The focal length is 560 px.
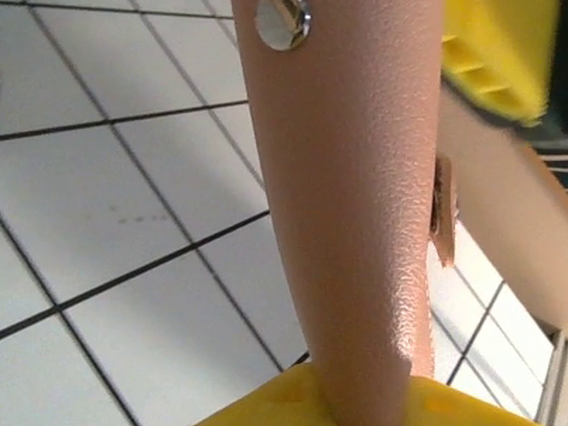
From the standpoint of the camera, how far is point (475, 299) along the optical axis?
1.901 feet

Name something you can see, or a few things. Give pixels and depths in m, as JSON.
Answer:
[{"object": "folded salmon-tan leather card holder", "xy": [345, 213], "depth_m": 0.064}, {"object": "metal snap", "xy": [283, 16], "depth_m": 0.060}]

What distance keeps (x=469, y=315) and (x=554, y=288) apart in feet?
0.668

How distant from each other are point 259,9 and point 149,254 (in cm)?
29.0

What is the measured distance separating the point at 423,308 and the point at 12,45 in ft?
1.187

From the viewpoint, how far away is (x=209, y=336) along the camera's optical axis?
1.094 ft

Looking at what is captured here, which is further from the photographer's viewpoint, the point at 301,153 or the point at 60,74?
the point at 60,74

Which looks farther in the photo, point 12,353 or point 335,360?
point 12,353

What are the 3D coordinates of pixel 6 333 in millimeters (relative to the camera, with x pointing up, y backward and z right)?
(-54, -264, -123)

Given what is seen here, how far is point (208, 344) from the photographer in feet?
1.081

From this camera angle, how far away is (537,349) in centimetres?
61.0

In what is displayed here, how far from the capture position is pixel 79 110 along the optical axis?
0.368m

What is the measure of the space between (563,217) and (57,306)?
587 mm

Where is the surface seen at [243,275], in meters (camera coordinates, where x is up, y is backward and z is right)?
(-0.042, -0.380, -0.026)

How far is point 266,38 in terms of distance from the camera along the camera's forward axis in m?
0.062

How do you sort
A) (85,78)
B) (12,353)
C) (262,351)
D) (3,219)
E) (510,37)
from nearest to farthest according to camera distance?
(510,37)
(12,353)
(3,219)
(262,351)
(85,78)

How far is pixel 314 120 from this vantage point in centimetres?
6.2

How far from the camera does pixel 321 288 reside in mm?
68
